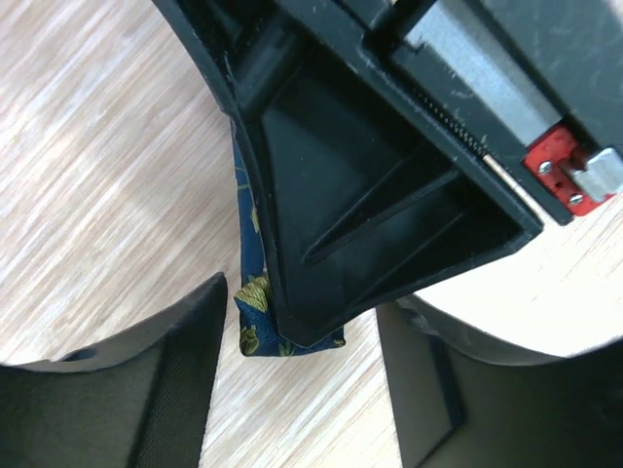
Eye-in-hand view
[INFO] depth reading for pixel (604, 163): 6.0 cm
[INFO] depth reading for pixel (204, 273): 18.6 cm
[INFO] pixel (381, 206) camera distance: 8.5 cm
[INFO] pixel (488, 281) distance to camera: 19.4 cm
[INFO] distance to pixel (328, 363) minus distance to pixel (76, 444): 13.5 cm
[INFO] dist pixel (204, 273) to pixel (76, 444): 13.1 cm
